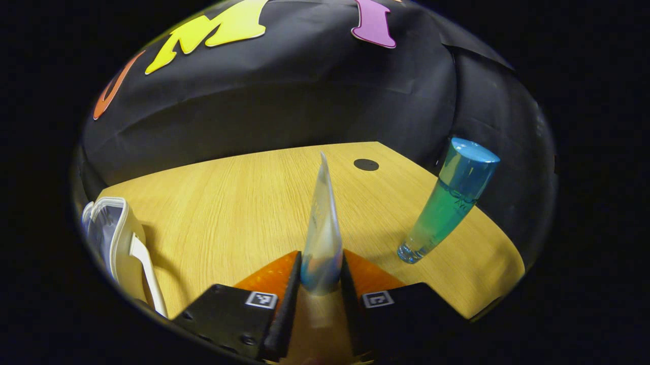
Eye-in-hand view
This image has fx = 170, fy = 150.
[INFO] the table at pixel column 239, row 203 camera range: 21 centimetres.
[INFO] the spot at pixel column 328, row 113 camera depth: 36 centimetres.
[INFO] camera depth of the spot at pixel column 350, row 171: 30 centimetres.
[INFO] real distance the spot at pixel column 433, row 263 to the table at pixel column 239, row 203: 27 centimetres.
[INFO] line length the spot at pixel column 344, row 146 to the spot at pixel column 263, row 182: 24 centimetres.
[INFO] the spot at pixel column 433, row 263 vs the spot at pixel column 344, row 146 farther: The spot at pixel column 344, row 146.
[INFO] camera range to the spot at pixel column 224, row 242: 15 centimetres.
